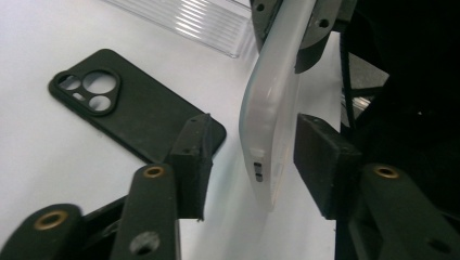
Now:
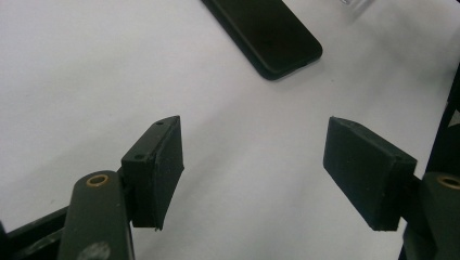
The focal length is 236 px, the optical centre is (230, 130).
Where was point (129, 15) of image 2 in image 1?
[25, 185]
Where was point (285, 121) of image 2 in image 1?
[212, 219]
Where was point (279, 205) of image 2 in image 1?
out of view
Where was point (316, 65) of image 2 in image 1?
[224, 143]
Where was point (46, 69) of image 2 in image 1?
out of view
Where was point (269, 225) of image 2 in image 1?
out of view
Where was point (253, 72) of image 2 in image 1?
hidden
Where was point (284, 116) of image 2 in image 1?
[210, 214]
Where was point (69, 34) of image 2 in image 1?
out of view
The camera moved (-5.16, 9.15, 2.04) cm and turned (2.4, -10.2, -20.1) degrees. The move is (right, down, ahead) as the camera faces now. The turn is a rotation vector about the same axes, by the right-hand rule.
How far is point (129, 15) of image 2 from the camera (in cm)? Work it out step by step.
In image 1: (25, 185)
Lens distortion: small
Without the rotation = (25, 185) rotated by (-2.4, 10.2, 20.1) degrees = (81, 129)
Shift in y = 129 − 15 = 114 px
Pixels from centre = 129 − 130 = -1 px
Depth = (focal length × move down − pixels from centre × move ahead) / shift = (236 × 9.15 − (-1) × 2.04) / 114 = (2159.4 − (-2.04)) / 114 = 2161.44 / 114 = 19.0 cm
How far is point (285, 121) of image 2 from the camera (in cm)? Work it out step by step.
In image 1: (212, 219)
Lens distortion: small
Without the rotation = (212, 219) rotated by (-2.4, 10.2, 20.1) degrees = (222, 225)
Shift in y = 225 − 121 = 104 px
Pixels from centre = 225 − 130 = 95 px
Depth = (focal length × move down − pixels from centre × move ahead) / shift = (236 × 9.15 − 95 × 2.04) / 104 = (2159.4 − 193.8) / 104 = 1965.6 / 104 = 18.9 cm
